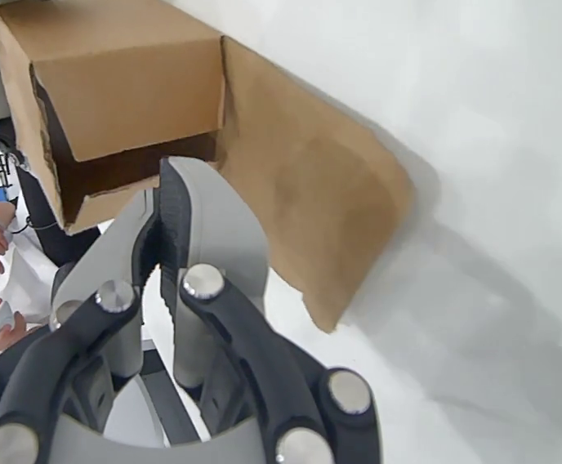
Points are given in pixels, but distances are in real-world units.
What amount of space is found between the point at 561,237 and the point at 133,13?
16.5 cm

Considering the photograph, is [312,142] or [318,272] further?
[318,272]

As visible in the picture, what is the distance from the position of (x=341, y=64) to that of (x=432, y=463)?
135 mm

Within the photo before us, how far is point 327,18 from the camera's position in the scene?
11.5 centimetres

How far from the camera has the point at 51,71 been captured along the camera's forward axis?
11.2cm

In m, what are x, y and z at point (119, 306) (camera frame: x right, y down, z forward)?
(-0.033, 0.016, 0.079)

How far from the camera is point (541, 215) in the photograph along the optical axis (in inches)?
3.76

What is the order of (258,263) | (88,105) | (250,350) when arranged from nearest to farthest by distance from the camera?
1. (250,350)
2. (258,263)
3. (88,105)

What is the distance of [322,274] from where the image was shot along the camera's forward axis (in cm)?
15.5

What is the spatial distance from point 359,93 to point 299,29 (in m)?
0.030

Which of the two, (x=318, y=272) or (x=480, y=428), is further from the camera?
(x=318, y=272)

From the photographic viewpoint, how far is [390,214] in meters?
0.121

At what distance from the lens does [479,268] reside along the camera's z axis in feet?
0.364

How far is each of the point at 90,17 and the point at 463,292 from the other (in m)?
0.166

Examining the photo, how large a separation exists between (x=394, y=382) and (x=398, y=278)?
0.136ft

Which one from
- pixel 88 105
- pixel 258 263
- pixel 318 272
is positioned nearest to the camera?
pixel 258 263

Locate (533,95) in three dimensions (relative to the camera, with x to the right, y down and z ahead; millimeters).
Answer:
(51, -28, 87)

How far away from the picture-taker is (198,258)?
95 millimetres

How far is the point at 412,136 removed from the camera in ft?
0.362

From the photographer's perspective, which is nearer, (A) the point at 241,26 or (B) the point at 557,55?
(B) the point at 557,55

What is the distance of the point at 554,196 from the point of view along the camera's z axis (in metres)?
0.092

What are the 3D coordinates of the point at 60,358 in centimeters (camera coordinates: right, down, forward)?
(-4.0, 2.4, 6.8)
